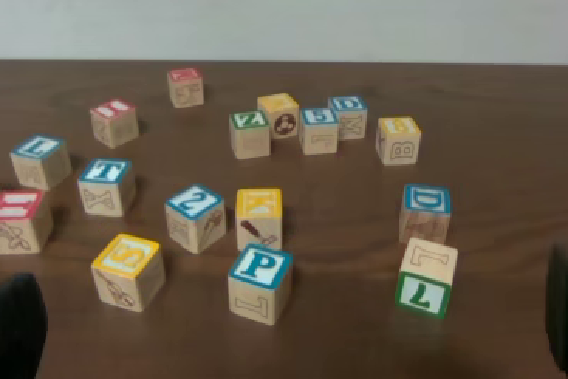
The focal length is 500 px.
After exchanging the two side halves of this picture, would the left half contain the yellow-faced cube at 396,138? yes
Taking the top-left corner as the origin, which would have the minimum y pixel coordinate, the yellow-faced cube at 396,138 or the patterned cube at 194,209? the yellow-faced cube
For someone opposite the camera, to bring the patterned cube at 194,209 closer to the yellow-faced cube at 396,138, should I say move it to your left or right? left
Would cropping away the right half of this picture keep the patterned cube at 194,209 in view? yes
